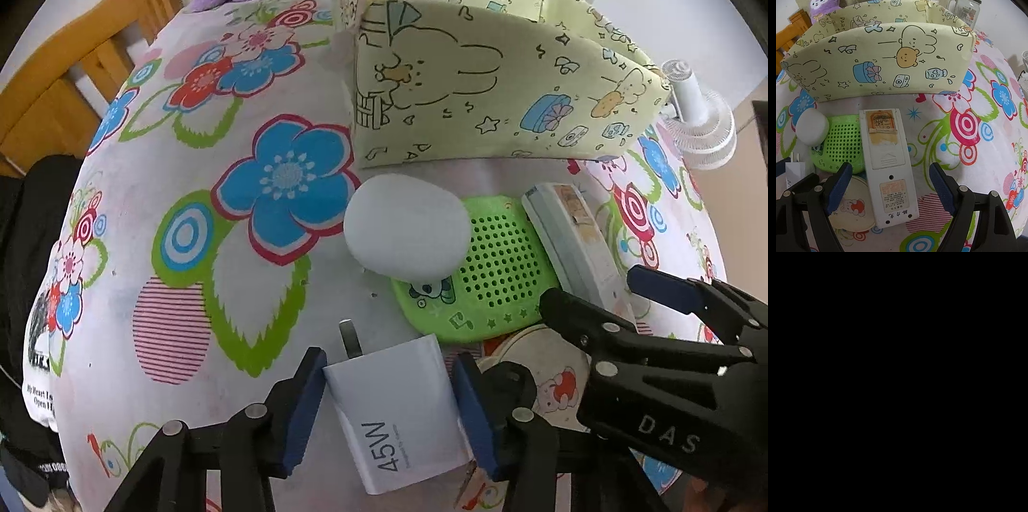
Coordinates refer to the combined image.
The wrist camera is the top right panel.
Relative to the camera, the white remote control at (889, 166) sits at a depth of 103 mm.
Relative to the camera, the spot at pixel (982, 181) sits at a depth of 119 mm.
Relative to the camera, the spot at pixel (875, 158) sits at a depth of 103 mm.
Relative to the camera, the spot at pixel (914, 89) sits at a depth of 139 mm.
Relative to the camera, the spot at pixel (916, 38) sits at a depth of 73 mm.
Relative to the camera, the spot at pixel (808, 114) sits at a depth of 118 mm.
